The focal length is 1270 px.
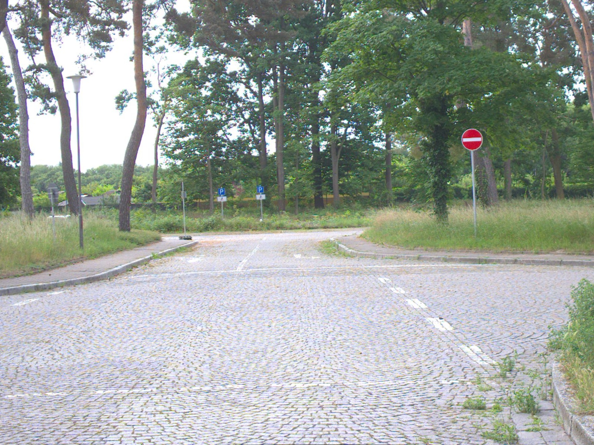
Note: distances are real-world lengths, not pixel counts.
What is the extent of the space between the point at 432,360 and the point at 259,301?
7930 mm

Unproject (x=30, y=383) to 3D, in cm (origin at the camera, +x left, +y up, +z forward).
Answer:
(232, -140, 1117)

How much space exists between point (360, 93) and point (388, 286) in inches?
763

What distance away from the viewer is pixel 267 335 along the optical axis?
14391 millimetres

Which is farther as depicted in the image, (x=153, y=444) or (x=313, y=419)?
(x=313, y=419)

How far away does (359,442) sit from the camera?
26.4ft

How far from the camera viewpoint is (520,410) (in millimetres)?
9129

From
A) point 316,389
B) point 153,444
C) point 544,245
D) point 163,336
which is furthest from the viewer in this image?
point 544,245

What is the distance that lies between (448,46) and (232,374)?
26325 mm

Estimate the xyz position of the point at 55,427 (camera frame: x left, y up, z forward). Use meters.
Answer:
(1.67, -1.41, 8.83)

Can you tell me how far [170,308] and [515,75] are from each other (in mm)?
20367

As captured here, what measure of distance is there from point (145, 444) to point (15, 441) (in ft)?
2.96

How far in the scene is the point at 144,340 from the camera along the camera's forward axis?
14191mm

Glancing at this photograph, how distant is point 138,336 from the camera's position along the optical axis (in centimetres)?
1483

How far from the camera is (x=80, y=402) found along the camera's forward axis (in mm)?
9912

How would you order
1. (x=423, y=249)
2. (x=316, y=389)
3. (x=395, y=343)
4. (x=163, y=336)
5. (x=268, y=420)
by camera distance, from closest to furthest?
(x=268, y=420), (x=316, y=389), (x=395, y=343), (x=163, y=336), (x=423, y=249)

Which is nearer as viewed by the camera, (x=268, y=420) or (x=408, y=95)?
(x=268, y=420)

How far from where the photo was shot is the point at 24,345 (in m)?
14.5

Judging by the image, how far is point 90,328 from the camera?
52.7 ft

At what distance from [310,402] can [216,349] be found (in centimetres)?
370

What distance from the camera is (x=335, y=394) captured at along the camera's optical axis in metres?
9.94

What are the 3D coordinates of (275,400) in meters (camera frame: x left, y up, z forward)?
(0.17, -1.37, 9.84)

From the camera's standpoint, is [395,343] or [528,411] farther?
[395,343]
